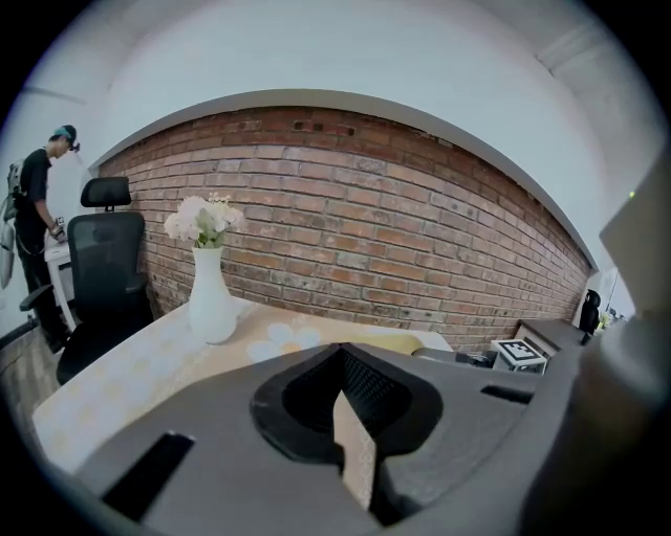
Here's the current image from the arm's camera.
The spot at pixel (260, 203) has a depth from the camera of 54.5 cm.
The spot at pixel (361, 120) has a depth from the camera of 46.0 cm.
The spot at pixel (479, 329) has a depth from the camera of 65.9 cm.
The spot at pixel (211, 360) has a depth from the camera of 23.5 cm.
The spot at pixel (301, 203) has a depth from the camera of 54.3 cm.
The spot at pixel (429, 268) has a depth from the camera of 58.8 cm.
The scene depth at the spot at pixel (192, 262) is 61.0 cm.
